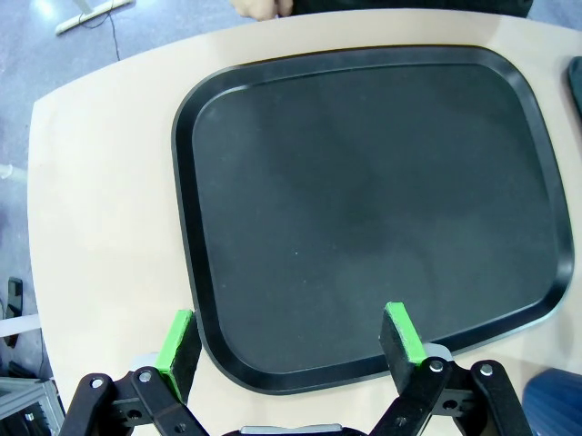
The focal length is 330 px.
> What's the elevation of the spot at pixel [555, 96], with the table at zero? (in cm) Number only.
0.0
